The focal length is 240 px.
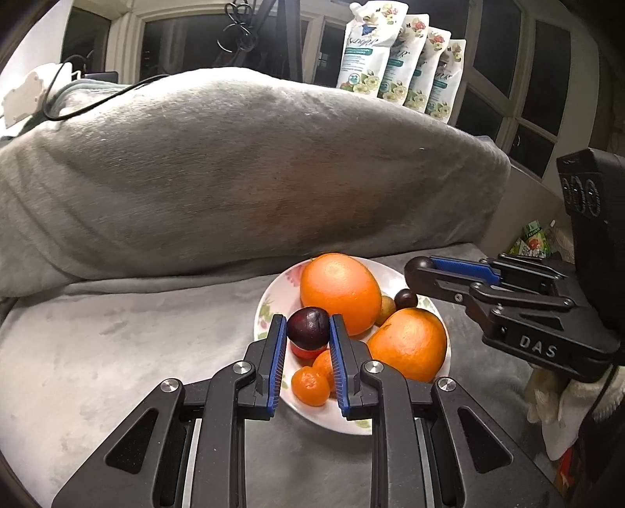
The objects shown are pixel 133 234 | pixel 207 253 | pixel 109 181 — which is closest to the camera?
pixel 109 181

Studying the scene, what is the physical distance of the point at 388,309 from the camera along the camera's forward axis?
0.217 meters

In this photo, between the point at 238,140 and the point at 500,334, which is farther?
the point at 238,140

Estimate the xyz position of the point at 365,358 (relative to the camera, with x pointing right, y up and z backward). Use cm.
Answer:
(2.2, -3.9, -8.7)

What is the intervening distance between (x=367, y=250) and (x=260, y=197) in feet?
0.541

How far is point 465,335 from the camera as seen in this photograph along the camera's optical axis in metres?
0.233

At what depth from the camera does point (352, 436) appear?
147mm

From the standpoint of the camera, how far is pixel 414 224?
1.004 feet

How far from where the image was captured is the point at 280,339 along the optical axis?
9.9 cm

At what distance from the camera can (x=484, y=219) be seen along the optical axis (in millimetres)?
360

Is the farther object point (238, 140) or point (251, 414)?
point (238, 140)

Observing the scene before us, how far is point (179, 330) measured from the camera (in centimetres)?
19.2

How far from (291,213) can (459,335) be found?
235mm

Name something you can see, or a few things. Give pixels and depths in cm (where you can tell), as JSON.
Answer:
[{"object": "dark purple plum", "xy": [308, 327], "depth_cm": 11.3}, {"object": "white flowered plate", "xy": [270, 301], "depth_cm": 20.3}, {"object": "black cable", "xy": [44, 107]}, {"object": "big grey blanket-covered cushion", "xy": [234, 167], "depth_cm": 16.8}]

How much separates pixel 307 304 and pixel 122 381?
7.18 inches

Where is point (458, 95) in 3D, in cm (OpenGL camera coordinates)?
(85.3, 93.2, -92.4)

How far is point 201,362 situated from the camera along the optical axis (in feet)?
0.575

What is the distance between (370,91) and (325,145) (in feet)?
0.849
